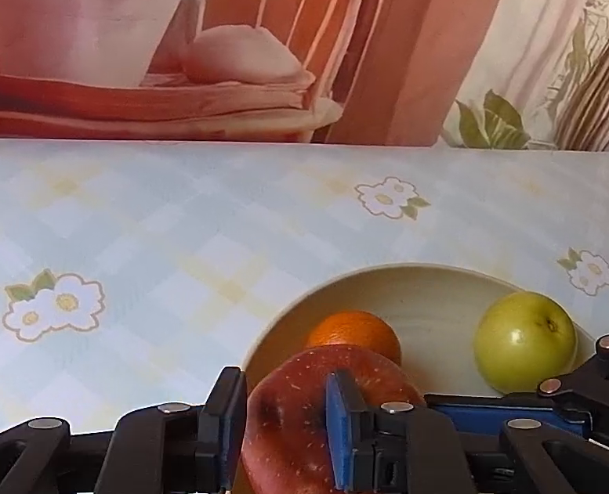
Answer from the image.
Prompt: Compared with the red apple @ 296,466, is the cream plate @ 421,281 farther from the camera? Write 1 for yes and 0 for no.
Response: 1

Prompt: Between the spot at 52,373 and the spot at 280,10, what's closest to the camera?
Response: spot at 52,373

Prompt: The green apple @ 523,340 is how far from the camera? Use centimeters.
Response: 23.4

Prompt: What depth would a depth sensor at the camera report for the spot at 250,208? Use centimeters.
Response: 31.4

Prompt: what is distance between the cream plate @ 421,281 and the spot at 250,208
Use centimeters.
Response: 10.1

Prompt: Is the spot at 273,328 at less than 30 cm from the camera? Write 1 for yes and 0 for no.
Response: 1

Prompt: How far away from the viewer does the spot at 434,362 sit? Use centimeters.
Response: 25.9

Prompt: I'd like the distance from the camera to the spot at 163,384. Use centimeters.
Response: 22.7

